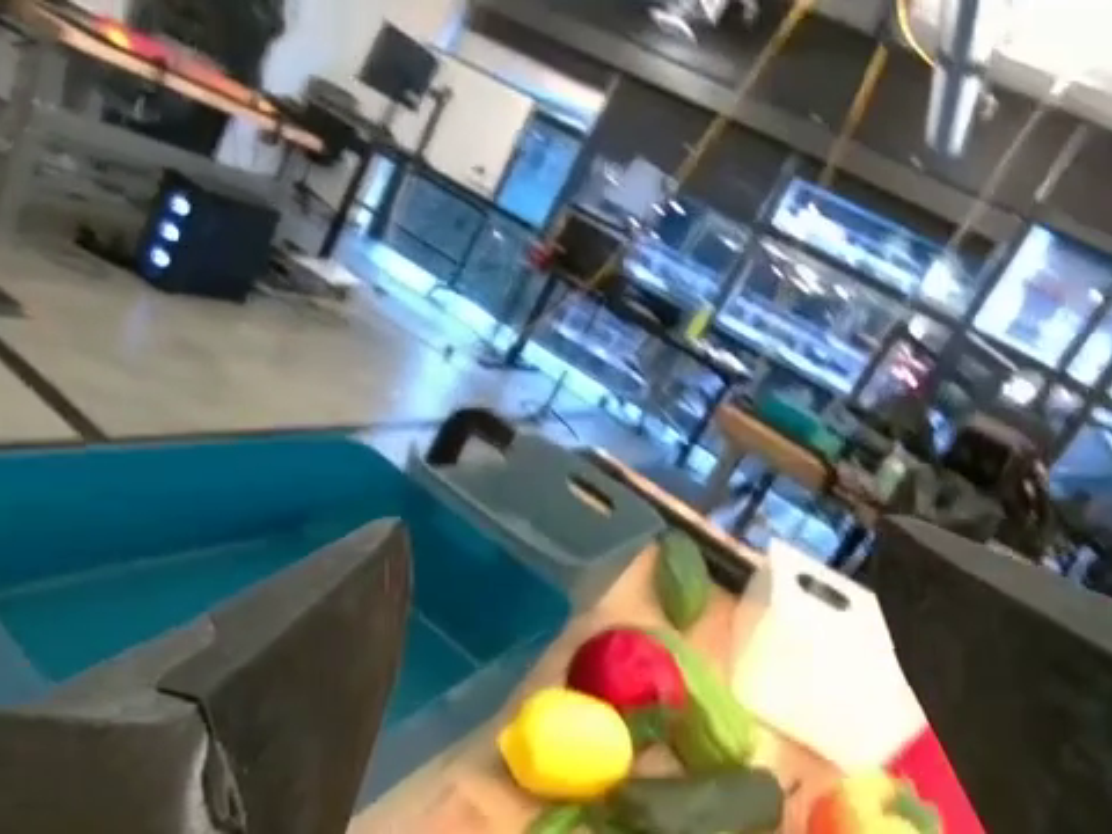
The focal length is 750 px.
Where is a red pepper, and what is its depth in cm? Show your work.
Position in the image: (622, 670)
Edges: (581, 646), (684, 698)
Apparent span = sqrt((684 - 581)^2 + (698 - 646)^2) = 115 px
Physical span: about 6.3 cm
Distance from the camera = focal length * physical span / apparent span = 750 * 6.3 / 115 = 41.1 cm
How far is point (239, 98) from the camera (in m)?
2.997
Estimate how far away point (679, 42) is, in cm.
421.9
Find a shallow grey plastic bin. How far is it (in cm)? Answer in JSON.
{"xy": [538, 499], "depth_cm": 63.9}
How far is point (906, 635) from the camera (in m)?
0.098
